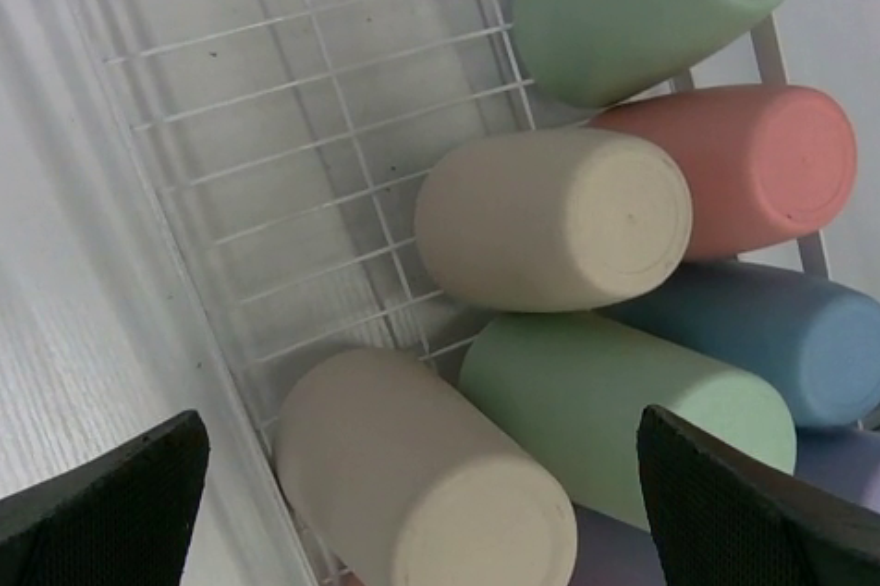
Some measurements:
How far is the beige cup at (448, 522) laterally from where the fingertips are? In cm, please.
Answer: 0.8 to the right
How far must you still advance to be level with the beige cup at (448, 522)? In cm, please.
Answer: 0.7
